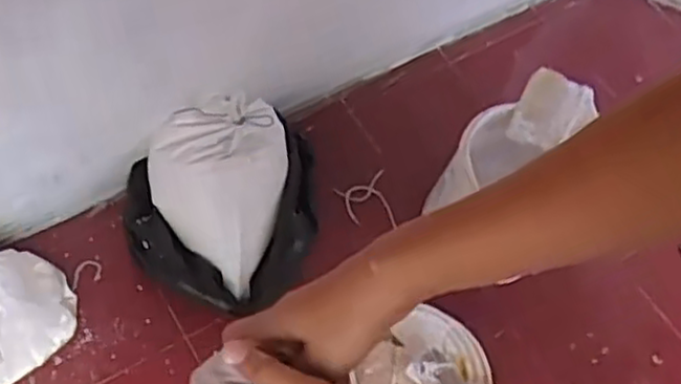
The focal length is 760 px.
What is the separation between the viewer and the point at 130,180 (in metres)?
1.07

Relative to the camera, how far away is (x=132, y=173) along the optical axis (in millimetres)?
1072

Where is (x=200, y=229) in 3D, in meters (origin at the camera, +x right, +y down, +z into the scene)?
(-0.192, 0.051, 1.019)

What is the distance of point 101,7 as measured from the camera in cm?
74.8

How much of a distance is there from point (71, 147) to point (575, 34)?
90.0 centimetres

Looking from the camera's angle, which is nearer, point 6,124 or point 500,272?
point 500,272

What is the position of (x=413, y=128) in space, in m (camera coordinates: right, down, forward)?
(0.111, -0.100, 1.233)

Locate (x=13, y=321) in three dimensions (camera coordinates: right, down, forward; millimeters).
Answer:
(-409, 162, 900)

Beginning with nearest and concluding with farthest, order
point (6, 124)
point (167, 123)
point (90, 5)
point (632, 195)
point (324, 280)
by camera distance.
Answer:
1. point (632, 195)
2. point (324, 280)
3. point (90, 5)
4. point (6, 124)
5. point (167, 123)

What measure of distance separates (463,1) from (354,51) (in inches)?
8.16

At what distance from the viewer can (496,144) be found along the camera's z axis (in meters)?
1.09

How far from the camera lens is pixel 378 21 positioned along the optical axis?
1.15 metres

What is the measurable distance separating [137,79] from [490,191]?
55.8 cm

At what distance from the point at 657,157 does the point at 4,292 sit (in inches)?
29.43

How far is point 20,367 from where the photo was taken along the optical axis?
928mm

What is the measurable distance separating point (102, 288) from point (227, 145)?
264 millimetres

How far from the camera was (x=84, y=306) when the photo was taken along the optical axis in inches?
39.16

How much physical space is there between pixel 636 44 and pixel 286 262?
0.77 metres

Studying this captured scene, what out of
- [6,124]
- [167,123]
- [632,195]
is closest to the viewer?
[632,195]

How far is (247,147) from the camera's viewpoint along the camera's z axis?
1017mm

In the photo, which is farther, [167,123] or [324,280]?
[167,123]

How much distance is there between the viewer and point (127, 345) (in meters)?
0.99

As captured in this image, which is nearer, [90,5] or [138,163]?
[90,5]
